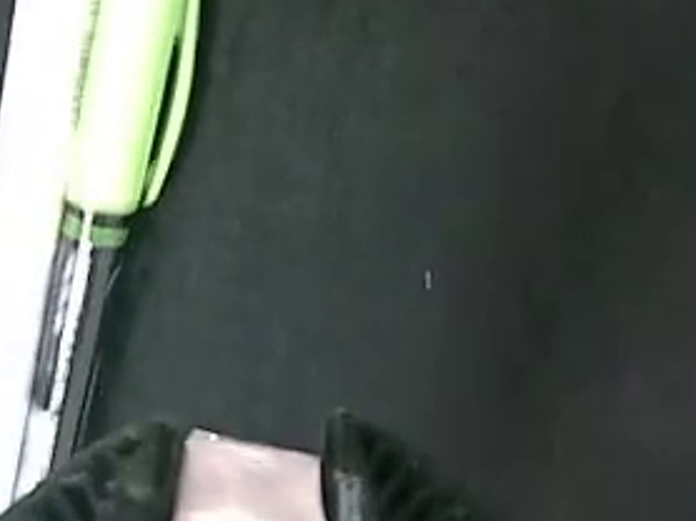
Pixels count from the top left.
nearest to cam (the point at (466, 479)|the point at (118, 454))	the point at (118, 454)
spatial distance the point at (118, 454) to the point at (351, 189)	82 millimeters
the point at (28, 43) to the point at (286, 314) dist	63 millimeters
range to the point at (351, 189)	193 millimeters
